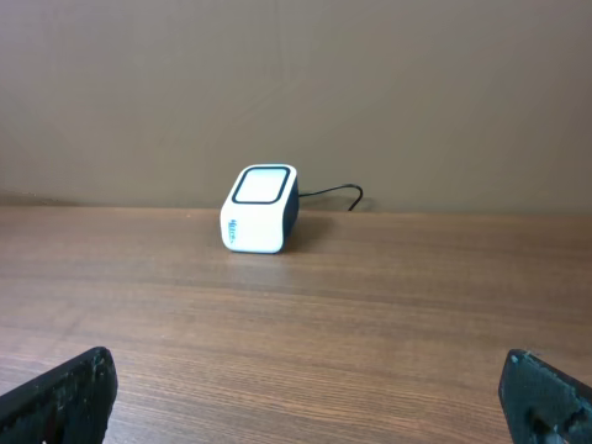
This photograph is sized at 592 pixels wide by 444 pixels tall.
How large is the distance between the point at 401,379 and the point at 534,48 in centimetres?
43.3

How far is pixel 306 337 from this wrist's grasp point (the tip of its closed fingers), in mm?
295

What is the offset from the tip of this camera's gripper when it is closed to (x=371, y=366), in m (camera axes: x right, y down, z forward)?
(0.062, 0.088, 0.242)

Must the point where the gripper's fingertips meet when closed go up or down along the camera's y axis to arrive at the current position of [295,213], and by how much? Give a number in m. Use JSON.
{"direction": "up", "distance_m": 0.046}

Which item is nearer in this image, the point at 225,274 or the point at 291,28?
the point at 225,274

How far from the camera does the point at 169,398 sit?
13.00 inches

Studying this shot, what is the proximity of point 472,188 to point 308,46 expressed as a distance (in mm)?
312

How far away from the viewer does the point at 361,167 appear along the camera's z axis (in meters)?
0.611

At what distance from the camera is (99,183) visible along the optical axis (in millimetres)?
773

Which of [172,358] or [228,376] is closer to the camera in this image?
[228,376]

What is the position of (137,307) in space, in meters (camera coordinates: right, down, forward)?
(-0.179, 0.097, 0.458)

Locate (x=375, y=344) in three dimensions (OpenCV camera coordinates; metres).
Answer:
(0.073, 0.111, 0.361)

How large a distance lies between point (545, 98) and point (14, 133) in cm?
90.7

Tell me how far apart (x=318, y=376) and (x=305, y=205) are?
0.369 m

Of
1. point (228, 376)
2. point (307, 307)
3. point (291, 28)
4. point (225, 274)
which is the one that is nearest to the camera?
point (228, 376)

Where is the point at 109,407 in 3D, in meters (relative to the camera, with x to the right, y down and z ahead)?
(-0.044, 0.043, 0.094)

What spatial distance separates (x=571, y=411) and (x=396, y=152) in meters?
0.546

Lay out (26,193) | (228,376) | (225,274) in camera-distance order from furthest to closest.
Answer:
(26,193) → (225,274) → (228,376)

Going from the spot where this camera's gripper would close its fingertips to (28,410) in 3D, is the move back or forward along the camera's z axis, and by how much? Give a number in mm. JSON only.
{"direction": "back", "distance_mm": 27}

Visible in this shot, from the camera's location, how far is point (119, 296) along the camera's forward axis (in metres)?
0.481

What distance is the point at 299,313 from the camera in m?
0.415

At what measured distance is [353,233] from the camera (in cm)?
56.7

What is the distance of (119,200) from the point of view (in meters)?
0.777

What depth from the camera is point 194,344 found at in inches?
15.31

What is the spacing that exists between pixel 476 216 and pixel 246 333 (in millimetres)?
378

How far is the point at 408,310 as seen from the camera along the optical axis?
400 mm

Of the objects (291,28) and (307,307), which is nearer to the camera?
(307,307)
